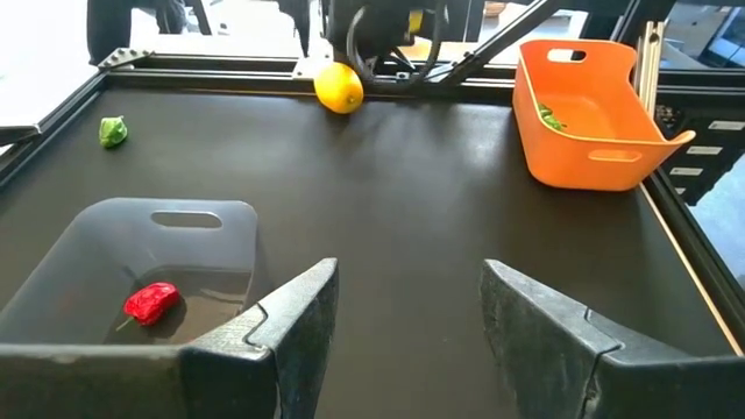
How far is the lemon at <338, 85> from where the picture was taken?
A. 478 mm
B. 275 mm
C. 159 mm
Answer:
A
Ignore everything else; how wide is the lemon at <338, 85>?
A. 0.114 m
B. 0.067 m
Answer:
B
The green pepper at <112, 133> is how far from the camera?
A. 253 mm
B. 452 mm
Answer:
B
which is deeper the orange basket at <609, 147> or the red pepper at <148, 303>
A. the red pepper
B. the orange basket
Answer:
B
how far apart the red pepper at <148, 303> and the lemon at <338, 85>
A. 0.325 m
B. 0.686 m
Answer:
A
